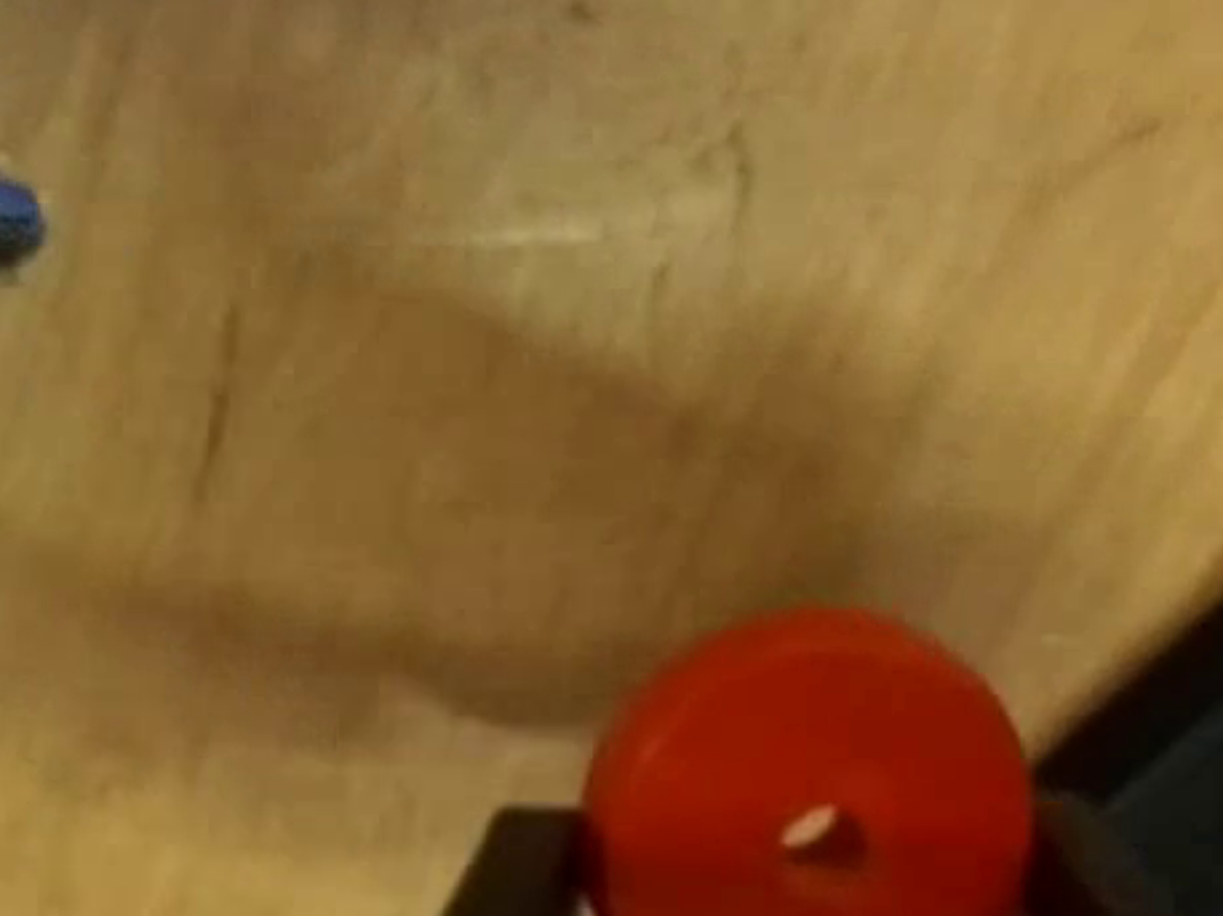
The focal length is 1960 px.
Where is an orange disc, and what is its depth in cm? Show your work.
Location: (807, 775)
Edges: (591, 842), (1031, 812)
Span in the image = √((1031 - 591)² + (842 - 812)²) = 441 px
Physical span ≈ 3.5 cm
Distance = focal length · physical span / span in the image = 1960 · 3.5 / 441 = 15.6 cm
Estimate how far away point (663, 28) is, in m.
0.181
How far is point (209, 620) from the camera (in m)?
0.197
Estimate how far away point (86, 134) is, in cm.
17.7
